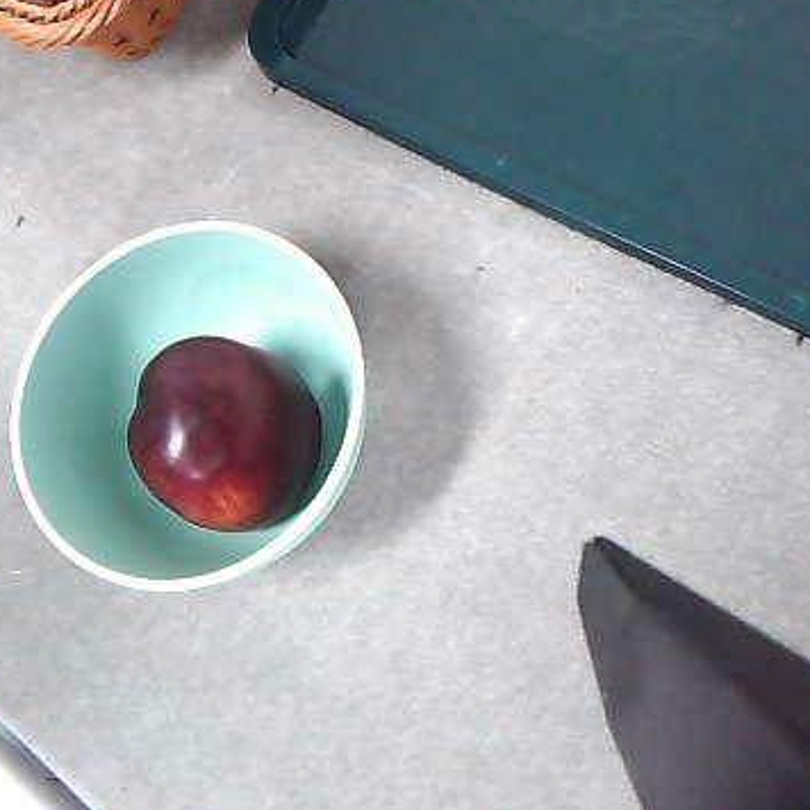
What depth would a depth sensor at the camera report for the teal bowl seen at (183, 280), in centimetres?
Answer: 36.3 cm
For the fingers to point straight at the dark tray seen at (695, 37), how much horizontal and vertical travel is needed, in centimetres?
Answer: right by 14.8 cm, up by 3.7 cm
Follow the gripper's pointing line: does it get within 4 cm of the teal bowl? Yes or no?
Answer: no
